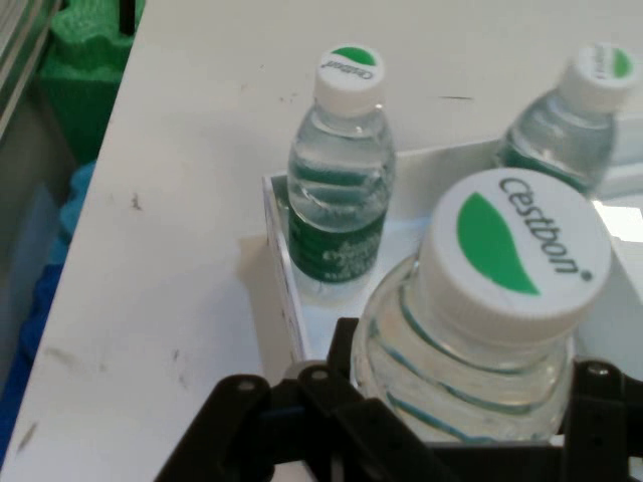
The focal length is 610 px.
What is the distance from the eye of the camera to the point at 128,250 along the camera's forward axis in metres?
0.454

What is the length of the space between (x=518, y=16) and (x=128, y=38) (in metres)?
0.429

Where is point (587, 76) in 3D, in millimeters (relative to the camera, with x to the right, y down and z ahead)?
(124, -77, 288)

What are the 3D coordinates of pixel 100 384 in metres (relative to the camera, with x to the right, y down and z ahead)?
(-0.143, 0.093, 0.395)

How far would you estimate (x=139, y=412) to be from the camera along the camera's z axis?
385mm

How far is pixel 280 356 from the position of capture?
1.336ft

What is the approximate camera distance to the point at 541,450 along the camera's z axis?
0.359 feet

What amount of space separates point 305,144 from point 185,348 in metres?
0.176

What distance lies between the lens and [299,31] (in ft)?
2.000

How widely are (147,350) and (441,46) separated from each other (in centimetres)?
40.2

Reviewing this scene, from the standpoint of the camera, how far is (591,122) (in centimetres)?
30.5

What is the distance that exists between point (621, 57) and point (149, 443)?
33.7 cm

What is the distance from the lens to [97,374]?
39.9 centimetres

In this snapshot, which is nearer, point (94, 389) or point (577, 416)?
point (577, 416)

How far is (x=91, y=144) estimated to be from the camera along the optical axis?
81.9 cm

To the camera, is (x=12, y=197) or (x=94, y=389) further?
(x=12, y=197)

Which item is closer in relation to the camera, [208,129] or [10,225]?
[208,129]
